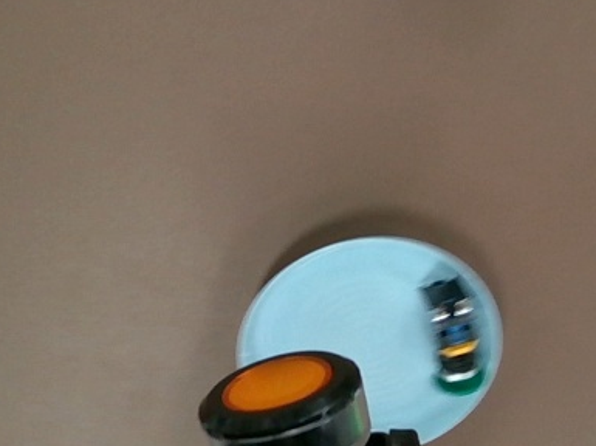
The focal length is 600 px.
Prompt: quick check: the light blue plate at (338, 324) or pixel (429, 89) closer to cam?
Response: Pixel (429, 89).

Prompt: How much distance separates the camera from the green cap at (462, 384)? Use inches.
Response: ~16.2 inches.

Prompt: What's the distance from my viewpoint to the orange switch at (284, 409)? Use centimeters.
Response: ~12.5 centimeters.

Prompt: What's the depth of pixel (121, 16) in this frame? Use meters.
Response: ~0.354 meters.

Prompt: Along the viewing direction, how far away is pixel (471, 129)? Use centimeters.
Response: ~37.5 centimeters.

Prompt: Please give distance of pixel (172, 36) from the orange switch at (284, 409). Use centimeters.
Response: ~28.3 centimeters.

